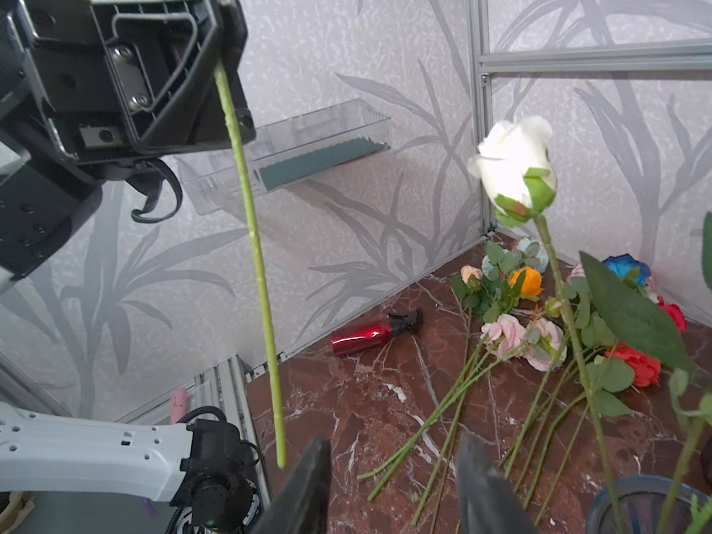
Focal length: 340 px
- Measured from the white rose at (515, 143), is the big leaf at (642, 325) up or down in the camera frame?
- Down.
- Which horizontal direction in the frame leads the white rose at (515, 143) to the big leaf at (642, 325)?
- Right.
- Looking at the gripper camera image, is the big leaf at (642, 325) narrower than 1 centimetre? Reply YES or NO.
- NO.
